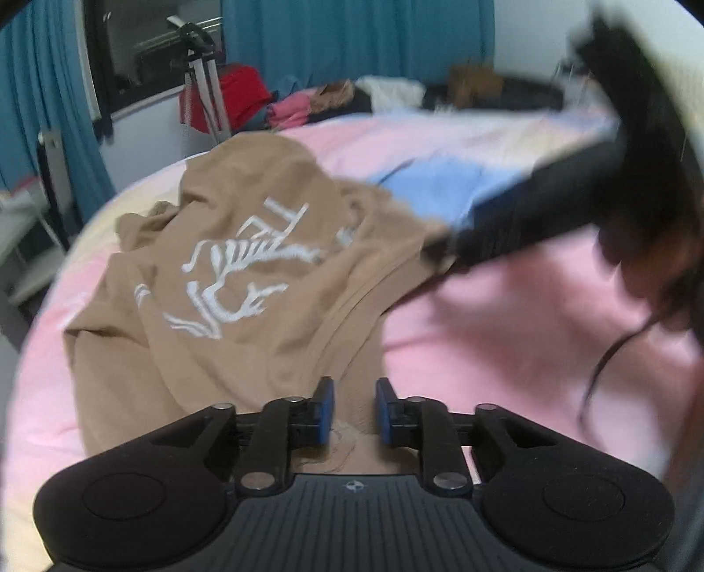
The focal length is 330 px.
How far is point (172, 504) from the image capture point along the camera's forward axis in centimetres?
5.1

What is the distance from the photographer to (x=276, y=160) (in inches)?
13.48

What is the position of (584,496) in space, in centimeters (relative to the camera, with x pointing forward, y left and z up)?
(4.9, -4.9, -4.0)

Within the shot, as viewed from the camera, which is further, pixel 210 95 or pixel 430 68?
pixel 430 68

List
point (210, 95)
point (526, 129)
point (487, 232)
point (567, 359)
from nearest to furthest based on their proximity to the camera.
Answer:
point (487, 232) < point (567, 359) < point (526, 129) < point (210, 95)

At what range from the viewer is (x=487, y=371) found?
0.639ft

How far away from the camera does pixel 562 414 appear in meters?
0.164

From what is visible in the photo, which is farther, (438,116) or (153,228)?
(438,116)

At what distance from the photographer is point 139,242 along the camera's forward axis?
12.39 inches

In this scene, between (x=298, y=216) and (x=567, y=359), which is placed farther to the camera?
(x=298, y=216)

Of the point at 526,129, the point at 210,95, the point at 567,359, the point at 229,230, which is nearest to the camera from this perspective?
the point at 567,359

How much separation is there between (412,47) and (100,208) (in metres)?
1.870

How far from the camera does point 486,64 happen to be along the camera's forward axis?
158.2 centimetres

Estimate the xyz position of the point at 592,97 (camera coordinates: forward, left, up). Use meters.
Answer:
(0.940, -1.043, 0.924)

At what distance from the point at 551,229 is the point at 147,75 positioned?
6.416 feet

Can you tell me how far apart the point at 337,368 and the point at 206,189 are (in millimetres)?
263

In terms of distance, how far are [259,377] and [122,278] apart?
0.458ft

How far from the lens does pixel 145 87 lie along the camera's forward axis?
1.150 m

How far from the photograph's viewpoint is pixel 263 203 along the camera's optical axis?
12.12 inches

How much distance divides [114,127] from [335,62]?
1183 mm

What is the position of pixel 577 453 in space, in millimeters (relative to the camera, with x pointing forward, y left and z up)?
(62, -55, -36)

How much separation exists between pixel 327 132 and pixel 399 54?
4.442ft

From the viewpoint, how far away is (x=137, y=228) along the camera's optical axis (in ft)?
1.059
